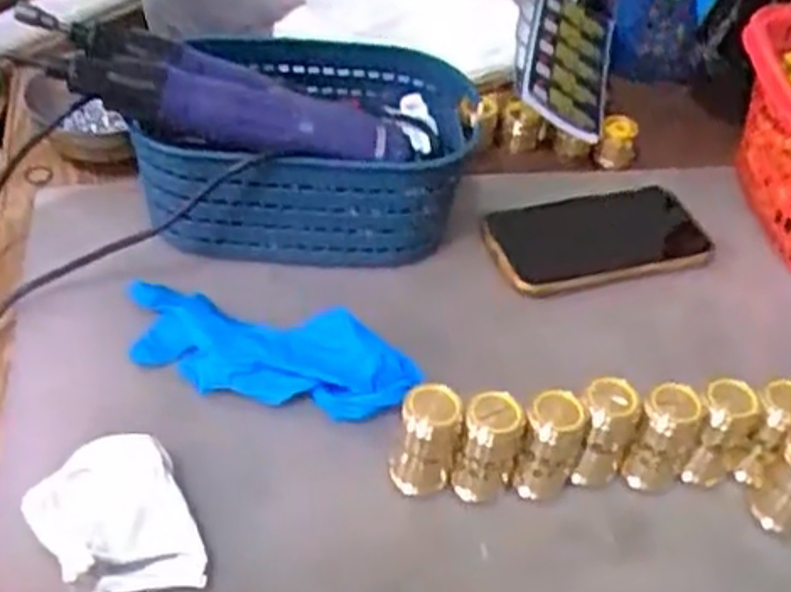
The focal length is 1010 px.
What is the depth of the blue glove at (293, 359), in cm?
60.8
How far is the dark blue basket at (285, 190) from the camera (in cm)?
69.0
